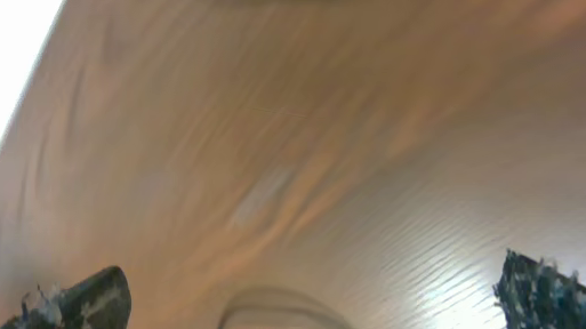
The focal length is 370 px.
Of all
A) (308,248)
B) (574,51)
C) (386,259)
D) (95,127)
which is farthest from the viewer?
(95,127)

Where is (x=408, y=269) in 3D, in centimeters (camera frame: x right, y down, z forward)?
(9.0, 8.2, 28.6)

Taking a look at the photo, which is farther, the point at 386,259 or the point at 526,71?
the point at 386,259

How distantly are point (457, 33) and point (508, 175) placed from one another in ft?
0.324

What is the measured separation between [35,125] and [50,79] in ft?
0.245

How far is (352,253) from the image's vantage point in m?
0.306

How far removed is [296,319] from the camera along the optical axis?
13.72 inches

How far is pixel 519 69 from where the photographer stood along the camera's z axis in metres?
0.225

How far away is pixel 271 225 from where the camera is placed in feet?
1.115

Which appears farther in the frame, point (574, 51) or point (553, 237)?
point (553, 237)

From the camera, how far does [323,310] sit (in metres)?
0.331

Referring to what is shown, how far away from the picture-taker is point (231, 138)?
0.341 meters

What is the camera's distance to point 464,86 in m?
0.241

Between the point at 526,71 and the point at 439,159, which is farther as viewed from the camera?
the point at 439,159

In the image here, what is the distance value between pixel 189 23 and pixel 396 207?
24.3 cm

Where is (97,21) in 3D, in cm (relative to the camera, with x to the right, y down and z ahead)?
(-20.5, -15.1, 39.3)

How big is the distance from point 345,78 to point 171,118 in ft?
0.608

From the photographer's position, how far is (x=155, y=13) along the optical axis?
354mm

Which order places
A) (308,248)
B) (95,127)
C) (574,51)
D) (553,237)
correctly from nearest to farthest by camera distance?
(574,51) → (553,237) → (308,248) → (95,127)

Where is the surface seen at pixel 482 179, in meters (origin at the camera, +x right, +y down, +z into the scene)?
(0.129, 0.011, 0.247)

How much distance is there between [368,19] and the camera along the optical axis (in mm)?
262

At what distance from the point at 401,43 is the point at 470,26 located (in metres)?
0.044

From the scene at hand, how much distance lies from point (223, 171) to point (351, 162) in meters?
0.129
